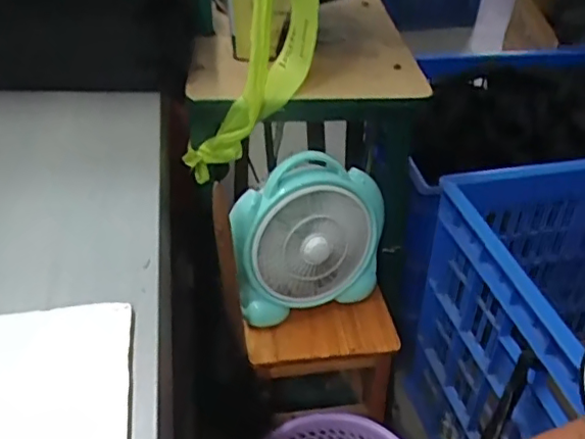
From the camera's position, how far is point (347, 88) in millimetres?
932

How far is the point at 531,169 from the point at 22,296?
76.1 centimetres

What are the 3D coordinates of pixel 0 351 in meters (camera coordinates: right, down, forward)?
(-0.222, 0.101, 0.460)

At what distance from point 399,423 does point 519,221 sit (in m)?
0.50

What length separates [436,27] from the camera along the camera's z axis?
2.65 meters

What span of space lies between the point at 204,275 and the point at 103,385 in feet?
1.57

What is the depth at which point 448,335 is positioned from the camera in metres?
1.03

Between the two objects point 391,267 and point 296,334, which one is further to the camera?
point 391,267

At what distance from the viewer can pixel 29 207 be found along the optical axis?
62.8 centimetres

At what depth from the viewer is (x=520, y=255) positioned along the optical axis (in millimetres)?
1130

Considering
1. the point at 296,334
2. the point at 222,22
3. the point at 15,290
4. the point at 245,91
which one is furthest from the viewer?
the point at 222,22

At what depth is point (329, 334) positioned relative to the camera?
0.89 metres

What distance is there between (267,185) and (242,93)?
0.13 metres

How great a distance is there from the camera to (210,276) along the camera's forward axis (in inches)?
36.73

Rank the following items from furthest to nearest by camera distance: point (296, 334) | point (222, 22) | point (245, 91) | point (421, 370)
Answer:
point (421, 370) → point (222, 22) → point (296, 334) → point (245, 91)

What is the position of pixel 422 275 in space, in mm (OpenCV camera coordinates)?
(247, 106, 1150)

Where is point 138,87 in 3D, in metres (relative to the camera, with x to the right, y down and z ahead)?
(-0.212, -0.182, 0.831)

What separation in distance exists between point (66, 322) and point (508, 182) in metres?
0.73

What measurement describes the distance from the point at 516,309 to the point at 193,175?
0.48 meters

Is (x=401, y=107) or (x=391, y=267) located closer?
(x=401, y=107)

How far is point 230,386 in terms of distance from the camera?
0.84 meters

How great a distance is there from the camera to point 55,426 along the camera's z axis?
1.364 feet

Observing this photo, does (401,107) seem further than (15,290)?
Yes
